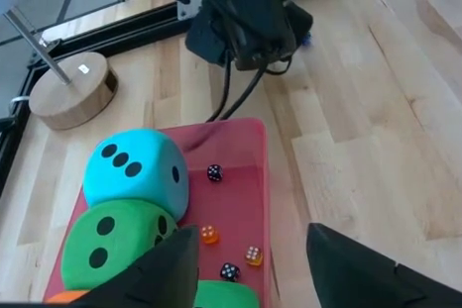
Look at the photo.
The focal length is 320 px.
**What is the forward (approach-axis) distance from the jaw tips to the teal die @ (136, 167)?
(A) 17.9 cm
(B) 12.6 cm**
A

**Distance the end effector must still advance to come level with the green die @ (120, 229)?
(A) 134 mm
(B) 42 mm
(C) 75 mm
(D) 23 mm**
A

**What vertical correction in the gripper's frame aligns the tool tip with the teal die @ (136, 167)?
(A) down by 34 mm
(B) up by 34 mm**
A

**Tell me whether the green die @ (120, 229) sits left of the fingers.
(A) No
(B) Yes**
B

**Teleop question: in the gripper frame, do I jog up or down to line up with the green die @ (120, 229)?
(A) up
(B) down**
B

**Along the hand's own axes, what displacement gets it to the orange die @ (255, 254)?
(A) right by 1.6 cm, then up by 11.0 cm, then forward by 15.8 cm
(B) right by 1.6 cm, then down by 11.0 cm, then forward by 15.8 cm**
B

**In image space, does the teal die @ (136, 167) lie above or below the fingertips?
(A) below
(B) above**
B

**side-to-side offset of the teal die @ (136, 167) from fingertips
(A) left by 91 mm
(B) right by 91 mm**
A

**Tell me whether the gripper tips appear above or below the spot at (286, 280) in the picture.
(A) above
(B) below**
A

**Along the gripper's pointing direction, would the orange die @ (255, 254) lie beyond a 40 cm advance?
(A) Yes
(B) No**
B

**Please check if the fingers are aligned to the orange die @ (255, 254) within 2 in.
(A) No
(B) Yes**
A

